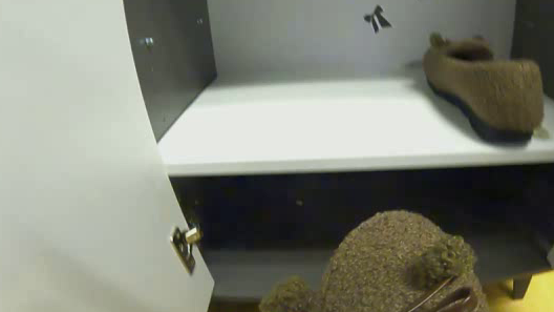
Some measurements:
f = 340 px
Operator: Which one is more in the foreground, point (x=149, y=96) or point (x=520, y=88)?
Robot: Point (x=520, y=88).
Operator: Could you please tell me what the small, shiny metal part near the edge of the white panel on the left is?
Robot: A cabinet door latch or lock
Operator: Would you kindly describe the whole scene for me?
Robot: The view looks into an open cabinet with a white door on the left, a white shelf and a darker compartment below. A fuzzy brown slipper rests on the right of the shelf, and another fuzzy brown item with rounded ears is in the foreground. A bit of yellow floor shows at the lower right.
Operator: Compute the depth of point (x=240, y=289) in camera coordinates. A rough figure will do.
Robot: 37 centimeters.
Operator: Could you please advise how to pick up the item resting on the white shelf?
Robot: Grip it gently by its sides.
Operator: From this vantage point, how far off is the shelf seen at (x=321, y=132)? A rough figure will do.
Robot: 32 centimeters.
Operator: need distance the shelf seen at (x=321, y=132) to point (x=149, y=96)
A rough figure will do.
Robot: 17 centimeters.
